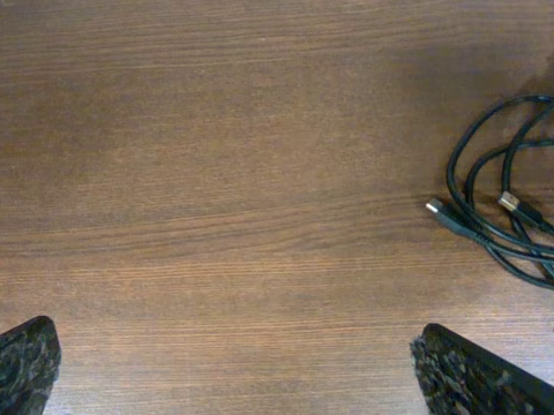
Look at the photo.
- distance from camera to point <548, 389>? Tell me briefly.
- Depth: 6.9 centimetres.
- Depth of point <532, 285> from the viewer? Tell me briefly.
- Roughly 30.3 centimetres.
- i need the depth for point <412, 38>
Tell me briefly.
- Its depth is about 33.9 centimetres.
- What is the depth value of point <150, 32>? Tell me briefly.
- About 34.0 centimetres from the camera.
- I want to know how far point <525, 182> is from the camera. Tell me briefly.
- About 31.7 centimetres.
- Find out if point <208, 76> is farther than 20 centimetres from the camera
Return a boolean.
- true
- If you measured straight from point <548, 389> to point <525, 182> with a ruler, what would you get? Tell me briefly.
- Straight line: 29.6 centimetres.
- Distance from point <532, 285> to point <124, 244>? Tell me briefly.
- It's about 32.6 centimetres.
